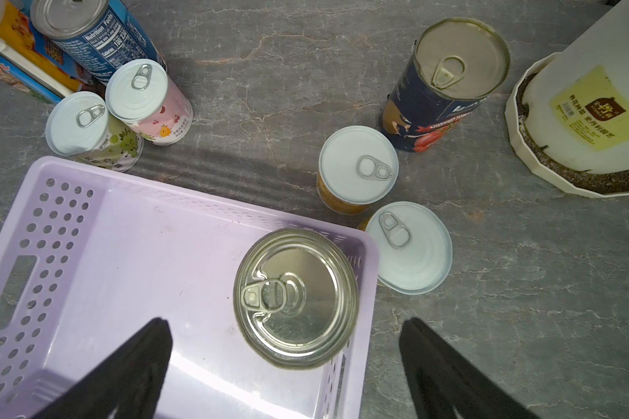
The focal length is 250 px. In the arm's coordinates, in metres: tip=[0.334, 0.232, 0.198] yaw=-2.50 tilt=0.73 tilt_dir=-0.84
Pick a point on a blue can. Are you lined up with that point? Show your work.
Blue can: pixel (80, 14)
Spot straight below the gripper: (292, 305)
Error right in the image ≈ -0.208 m
Error up in the image ≈ 0.246 m
Image right, in the arm's axes = (cos(yaw), sin(yaw)) = (cos(-2.50), sin(-2.50)) = (-0.801, -0.598)
Image up, in the arm's axes = (-sin(yaw), cos(yaw)) = (0.598, -0.801)
Move = error right * image right + error up * image up = -0.208 * (-0.801, -0.598) + 0.246 * (0.598, -0.801) = (0.314, -0.073) m
New position = tip + move = (0.334, 0.232) + (0.314, -0.073) = (0.648, 0.159) m
Length of the move = sqrt(0.314^2 + (-0.073)^2) = 0.322 m
Lined up (within 0.02 m)? 0.322 >= 0.02, so no
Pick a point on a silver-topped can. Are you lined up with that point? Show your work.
Silver-topped can: pixel (88, 135)
Spot straight below the gripper: (292, 305)
Error right in the image ≈ -0.224 m
Error up in the image ≈ 0.150 m
Image right, in the arm's axes = (cos(yaw), sin(yaw)) = (cos(-2.50), sin(-2.50)) = (-0.801, -0.598)
Image up, in the arm's axes = (-sin(yaw), cos(yaw)) = (0.598, -0.801)
Move = error right * image right + error up * image up = -0.224 * (-0.801, -0.598) + 0.150 * (0.598, -0.801) = (0.269, 0.014) m
New position = tip + move = (0.334, 0.232) + (0.269, 0.014) = (0.603, 0.246) m
Length of the move = sqrt(0.269^2 + 0.014^2) = 0.269 m
Lined up (within 0.02 m)? 0.269 >= 0.02, so no
